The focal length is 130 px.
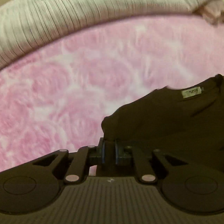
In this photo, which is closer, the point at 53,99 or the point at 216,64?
the point at 53,99

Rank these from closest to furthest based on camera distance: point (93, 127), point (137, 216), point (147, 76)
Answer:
point (137, 216) < point (93, 127) < point (147, 76)

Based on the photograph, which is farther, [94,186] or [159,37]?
[159,37]

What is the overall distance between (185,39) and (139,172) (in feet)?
1.617

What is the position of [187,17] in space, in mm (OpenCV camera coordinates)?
(425, -539, 483)

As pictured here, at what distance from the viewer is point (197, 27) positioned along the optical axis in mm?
437

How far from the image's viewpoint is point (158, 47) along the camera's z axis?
1.059ft

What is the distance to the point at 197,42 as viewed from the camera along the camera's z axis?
1.187ft

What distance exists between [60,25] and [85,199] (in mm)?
404

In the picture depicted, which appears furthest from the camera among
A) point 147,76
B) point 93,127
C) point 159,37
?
point 159,37

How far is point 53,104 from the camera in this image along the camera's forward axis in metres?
0.237

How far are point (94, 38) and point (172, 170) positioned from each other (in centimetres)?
37.0

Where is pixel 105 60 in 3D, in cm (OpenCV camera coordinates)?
(-1.6, -12.4, 28.8)

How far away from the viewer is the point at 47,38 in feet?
0.963

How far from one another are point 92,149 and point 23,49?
0.360 m

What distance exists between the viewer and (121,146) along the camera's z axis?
111 mm

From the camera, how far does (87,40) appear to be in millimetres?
322

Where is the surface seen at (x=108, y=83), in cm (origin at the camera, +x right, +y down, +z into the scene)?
(-0.6, -5.7, 25.6)

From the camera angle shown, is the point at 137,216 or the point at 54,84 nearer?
the point at 137,216

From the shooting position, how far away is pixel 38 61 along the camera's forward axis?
29.0 centimetres

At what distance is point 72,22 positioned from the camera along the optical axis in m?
0.304

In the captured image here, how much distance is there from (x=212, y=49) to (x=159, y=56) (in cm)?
31.0
